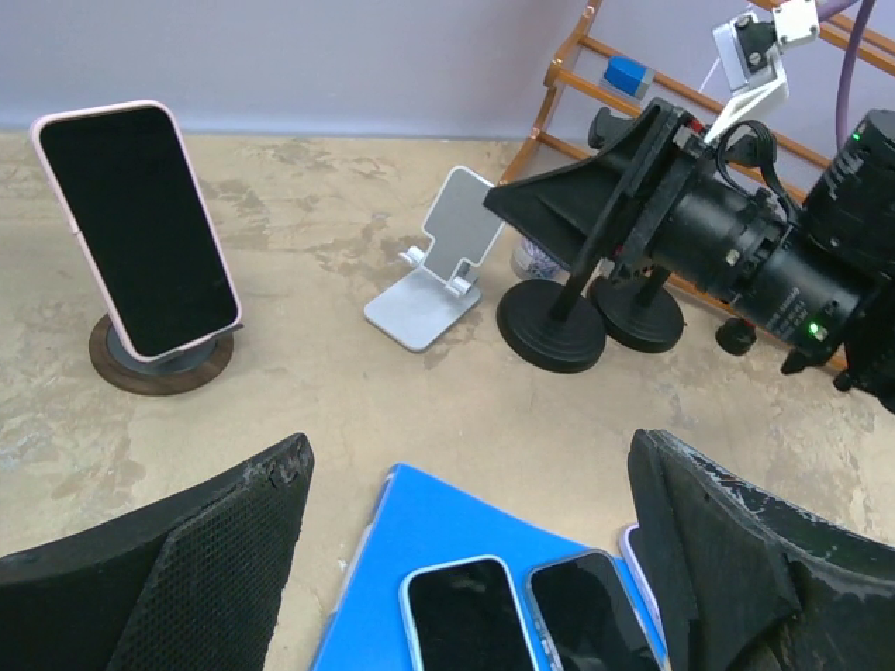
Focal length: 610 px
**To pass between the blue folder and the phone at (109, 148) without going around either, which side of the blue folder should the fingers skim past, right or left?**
left

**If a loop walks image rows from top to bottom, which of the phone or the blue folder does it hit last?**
the blue folder

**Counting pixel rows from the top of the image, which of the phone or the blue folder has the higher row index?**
the blue folder

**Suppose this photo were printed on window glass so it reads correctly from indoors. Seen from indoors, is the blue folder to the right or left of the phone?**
right

